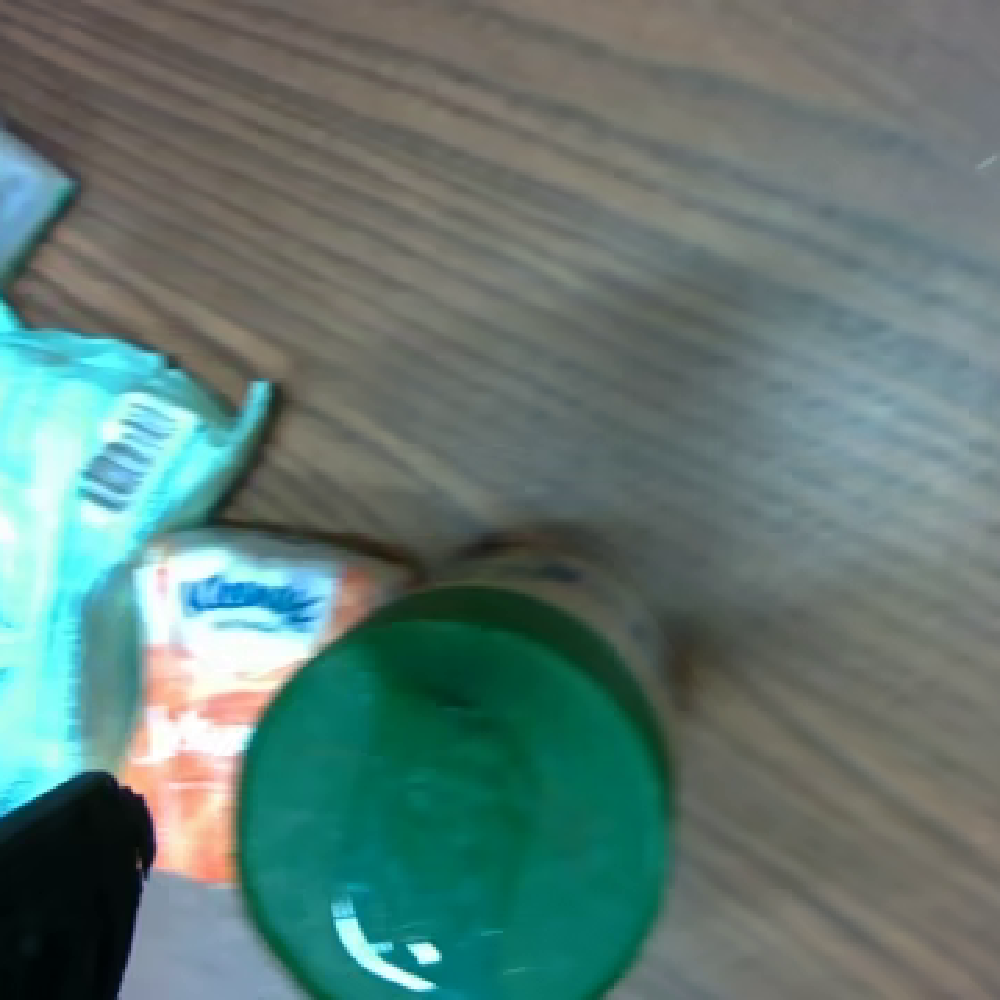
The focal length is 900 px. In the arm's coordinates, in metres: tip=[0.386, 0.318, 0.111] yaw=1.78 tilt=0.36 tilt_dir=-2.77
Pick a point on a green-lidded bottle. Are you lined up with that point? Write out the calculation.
Green-lidded bottle: pixel (456, 790)
Going straight down, the gripper lands at: (618, 730)
Gap right in the picture ≈ -0.023 m
Gap up in the picture ≈ -0.009 m
Picture right, in the arm's axes = (cos(yaw), sin(yaw)) = (cos(1.78), sin(1.78)) = (-0.208, 0.978)
Picture up, in the arm's axes = (-sin(yaw), cos(yaw)) = (-0.978, -0.208)
Move = gap right · picture right + gap up · picture up = -0.023 · (-0.208, 0.978) + (-0.009) · (-0.978, -0.208) = (0.014, -0.021) m
Target = tip + move = (0.386, 0.318) + (0.014, -0.021) = (0.400, 0.297) m
Length of the move = √(0.014² + (-0.021)²) = 0.025 m
Lined up (within 0.02 m)? 0.025 ≥ 0.02, so no
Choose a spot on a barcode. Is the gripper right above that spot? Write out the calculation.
Barcode: pixel (148, 426)
Going straight down, the gripper lands at: (618, 730)
Gap right in the picture ≈ -0.103 m
Gap up in the picture ≈ 0.042 m
Picture right, in the arm's axes = (cos(yaw), sin(yaw)) = (cos(1.78), sin(1.78)) = (-0.208, 0.978)
Picture up, in the arm's axes = (-sin(yaw), cos(yaw)) = (-0.978, -0.208)
Move = gap right · picture right + gap up · picture up = -0.103 · (-0.208, 0.978) + 0.042 · (-0.978, -0.208) = (-0.020, -0.109) m
Target = tip + move = (0.386, 0.318) + (-0.020, -0.109) = (0.366, 0.209) m
Length of the move = √((-0.020)² + (-0.109)²) = 0.111 m
Lined up (within 0.02 m)? 0.111 ≥ 0.02, so no
